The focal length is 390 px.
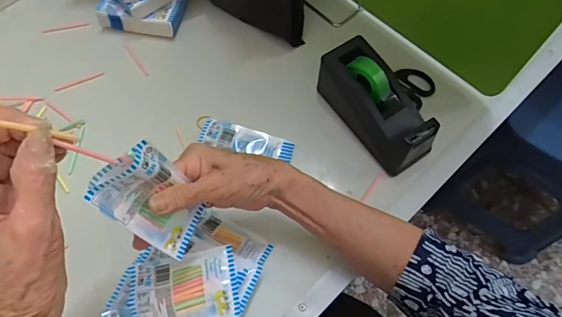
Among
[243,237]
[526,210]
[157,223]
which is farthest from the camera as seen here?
[526,210]

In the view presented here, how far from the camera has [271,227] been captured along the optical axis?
0.430m

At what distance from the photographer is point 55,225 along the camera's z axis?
224 mm

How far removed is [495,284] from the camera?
13.18 inches

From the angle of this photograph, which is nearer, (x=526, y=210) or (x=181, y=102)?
(x=181, y=102)

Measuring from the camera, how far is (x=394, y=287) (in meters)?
0.365

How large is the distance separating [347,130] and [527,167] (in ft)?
1.906

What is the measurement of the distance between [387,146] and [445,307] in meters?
0.170

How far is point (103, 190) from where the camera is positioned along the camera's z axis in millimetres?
287

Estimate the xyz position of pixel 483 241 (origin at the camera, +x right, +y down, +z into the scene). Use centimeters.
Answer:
(55.1, 22.6, 106.7)

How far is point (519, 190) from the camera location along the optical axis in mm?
1130

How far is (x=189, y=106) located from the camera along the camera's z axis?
1.740 feet

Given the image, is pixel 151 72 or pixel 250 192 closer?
pixel 250 192

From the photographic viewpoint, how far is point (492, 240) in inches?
41.27

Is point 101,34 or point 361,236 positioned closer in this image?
point 361,236

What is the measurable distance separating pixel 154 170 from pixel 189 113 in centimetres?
24.2

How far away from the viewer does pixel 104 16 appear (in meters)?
0.536

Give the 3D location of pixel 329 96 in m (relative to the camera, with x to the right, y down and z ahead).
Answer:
(0.059, -0.075, 0.478)

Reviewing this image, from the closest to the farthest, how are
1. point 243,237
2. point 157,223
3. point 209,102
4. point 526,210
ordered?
1. point 157,223
2. point 243,237
3. point 209,102
4. point 526,210

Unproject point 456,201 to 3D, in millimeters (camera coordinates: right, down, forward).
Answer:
(482, 119, 1077)

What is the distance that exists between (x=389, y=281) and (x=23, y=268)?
287 millimetres

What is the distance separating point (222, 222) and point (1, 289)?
0.794 feet
